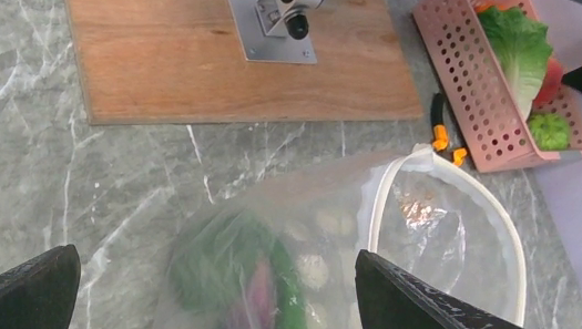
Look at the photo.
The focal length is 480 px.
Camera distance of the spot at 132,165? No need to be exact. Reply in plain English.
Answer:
401 mm, roughly.
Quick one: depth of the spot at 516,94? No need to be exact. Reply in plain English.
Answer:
667 mm.
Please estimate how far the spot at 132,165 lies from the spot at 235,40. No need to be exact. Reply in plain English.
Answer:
Roughly 184 mm in a straight line.
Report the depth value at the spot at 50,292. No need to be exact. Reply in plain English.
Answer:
The camera is 117 mm from the spot at 50,292.
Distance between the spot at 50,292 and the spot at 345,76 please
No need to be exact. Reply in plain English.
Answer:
The distance is about 512 mm.
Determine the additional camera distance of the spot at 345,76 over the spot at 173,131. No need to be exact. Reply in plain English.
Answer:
The spot at 345,76 is farther by 156 mm.
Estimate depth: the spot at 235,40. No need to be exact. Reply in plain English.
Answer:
Somewhere near 507 mm.
